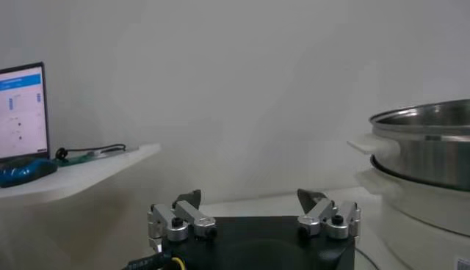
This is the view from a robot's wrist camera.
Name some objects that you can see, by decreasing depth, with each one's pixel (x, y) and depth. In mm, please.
- laptop: [23, 123], 614 mm
- blue computer mouse: [16, 172], 383 mm

